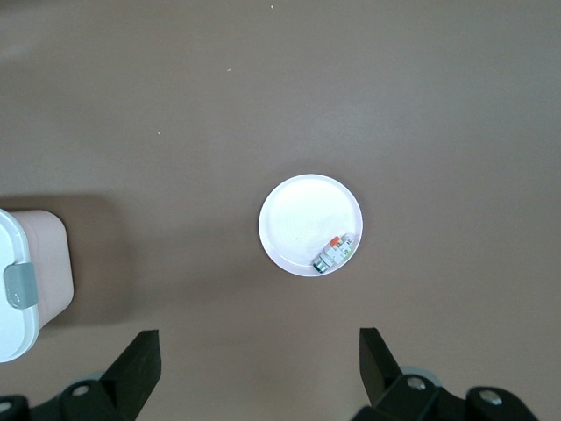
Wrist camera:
what is distance of point (63, 252) to the camera
I need it in mm. Number only.

611

Please determine how far apart point (200, 246) and point (117, 279) are. I need it in mm. Number only.

173

the depth at point (513, 318)? I need it in mm. Number only.

634

How much distance lies between point (513, 318) and point (241, 181), point to point? I need it in mm. Number only.

571

Work out how far point (63, 252) is from point (259, 87). I need it in mm. Number only.

462

